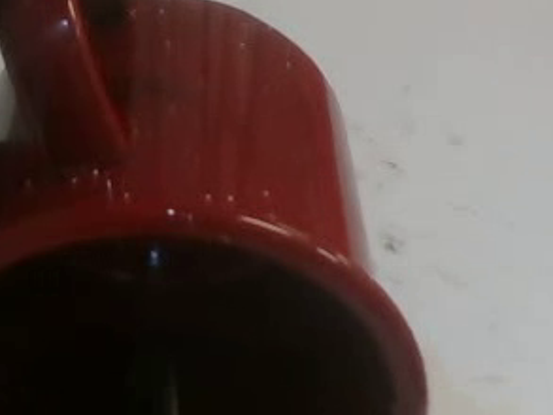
The distance between the camera and pixel column 110, row 132 comes out to 194 mm.
Pixel column 304, row 217 appears at a camera distance of 194 mm.
Looking through the camera, pixel column 452, row 38 is about 498 mm away.
Pixel column 114, row 8 appears at a camera distance of 205 mm.
